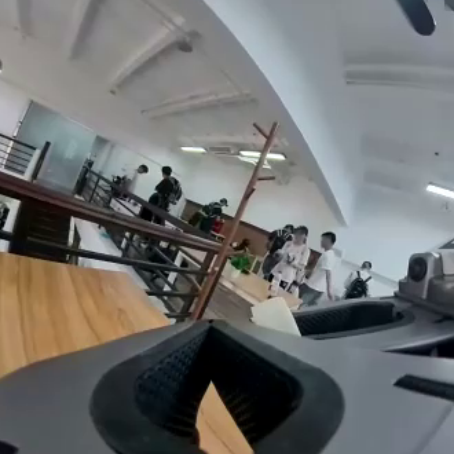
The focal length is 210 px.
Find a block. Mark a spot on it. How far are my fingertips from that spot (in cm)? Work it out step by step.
Where the fingertips would meet: at (224, 314), depth ~ 11.0 cm
Block: at (277, 314), depth ~ 11.1 cm
Forward = object depth - fingertip depth = 11.1 - 11.0 = 0.1 cm
Right of the fingertips ~ 3.1 cm
Down from the fingertips ~ 0.2 cm
Distance = sqrt(forward**2 + right**2 + down**2) = sqrt(0.1**2 + 3.1**2 + 0.2**2) = 3.1 cm
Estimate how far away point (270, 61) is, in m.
1.139
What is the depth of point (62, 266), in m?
0.678
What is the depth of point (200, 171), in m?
6.343
